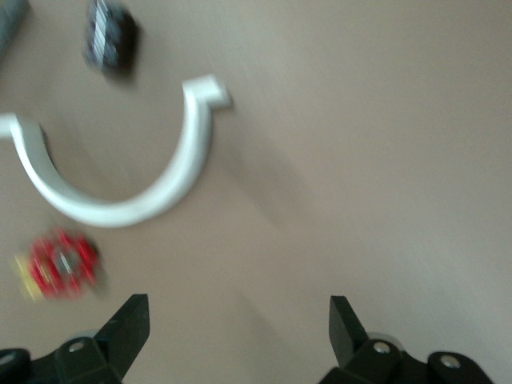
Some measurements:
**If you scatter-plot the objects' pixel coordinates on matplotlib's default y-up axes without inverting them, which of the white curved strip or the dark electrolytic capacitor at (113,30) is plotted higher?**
The white curved strip.

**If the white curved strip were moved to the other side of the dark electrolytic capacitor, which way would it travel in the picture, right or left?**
Left.

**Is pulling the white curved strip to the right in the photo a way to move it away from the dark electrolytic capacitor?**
Yes.

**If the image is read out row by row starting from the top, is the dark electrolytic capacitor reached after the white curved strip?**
No.

